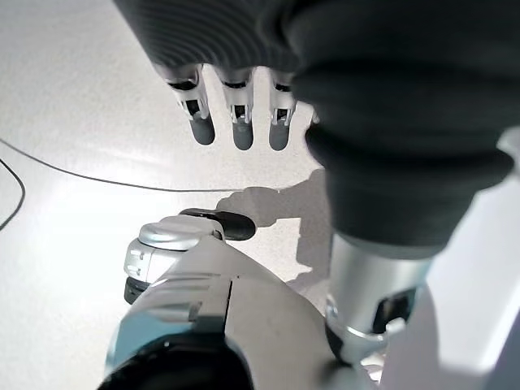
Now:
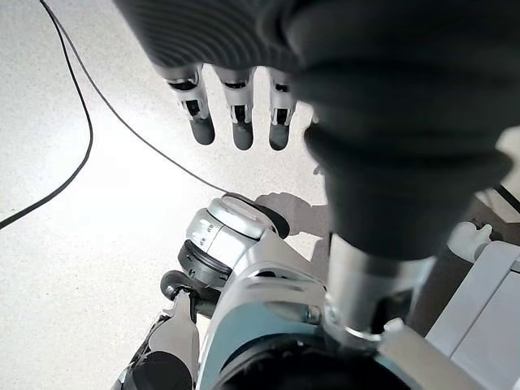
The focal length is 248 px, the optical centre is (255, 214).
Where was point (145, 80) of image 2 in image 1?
[58, 135]
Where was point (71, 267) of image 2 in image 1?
[59, 342]
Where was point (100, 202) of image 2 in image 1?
[61, 269]
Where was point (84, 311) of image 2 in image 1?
[89, 378]
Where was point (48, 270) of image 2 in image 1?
[38, 353]
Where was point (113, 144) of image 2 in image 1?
[51, 208]
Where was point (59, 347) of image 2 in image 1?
out of view
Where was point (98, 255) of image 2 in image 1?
[81, 320]
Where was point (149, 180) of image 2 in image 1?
[101, 229]
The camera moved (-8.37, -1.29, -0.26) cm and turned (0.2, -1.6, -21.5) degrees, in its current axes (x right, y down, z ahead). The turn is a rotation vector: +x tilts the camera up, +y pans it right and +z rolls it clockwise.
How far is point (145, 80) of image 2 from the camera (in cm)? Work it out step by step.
Same point in image 1: (58, 135)
Lens distortion: small
With the camera's turn undone = (58, 135) rotated by (-0.2, 1.6, 21.5) degrees = (110, 73)
Disparity in x = 110 - 145 = -35 px
Pixels from centre = 110 - 255 = -145 px
Depth = (focal length * move right - pixels from centre * move ahead) / disparity = (248 * (-8.37) - (-145) * (-0.26)) / (-35) = (-2075.76 - 37.7) / (-35) = -2113.46 / (-35) = 60.4 cm
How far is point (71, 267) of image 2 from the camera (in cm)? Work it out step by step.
Same point in image 1: (59, 342)
Lens distortion: small
With the camera's turn undone = (59, 342) rotated by (-0.2, 1.6, 21.5) degrees = (37, 262)
Disparity in x = 37 - 71 = -34 px
Pixels from centre = 37 - 255 = -218 px
Depth = (focal length * move right - pixels from centre * move ahead) / disparity = (248 * (-8.37) - (-218) * (-0.26)) / (-34) = (-2075.76 - 56.68) / (-34) = -2132.44 / (-34) = 62.7 cm
